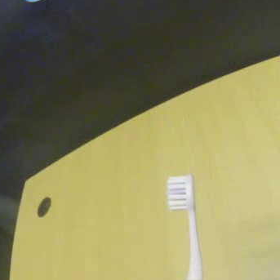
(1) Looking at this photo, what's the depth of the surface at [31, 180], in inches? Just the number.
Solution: 32.6
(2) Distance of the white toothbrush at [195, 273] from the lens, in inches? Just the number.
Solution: 5.2
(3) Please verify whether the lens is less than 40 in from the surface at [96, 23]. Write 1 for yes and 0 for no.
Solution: 1
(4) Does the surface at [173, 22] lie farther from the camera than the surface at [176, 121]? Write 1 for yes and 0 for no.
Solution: 0
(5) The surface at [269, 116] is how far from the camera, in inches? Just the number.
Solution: 15.9
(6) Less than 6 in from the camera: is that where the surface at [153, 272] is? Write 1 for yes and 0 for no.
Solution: 0
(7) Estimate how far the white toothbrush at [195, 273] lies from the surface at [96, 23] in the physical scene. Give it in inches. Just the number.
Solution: 17.9
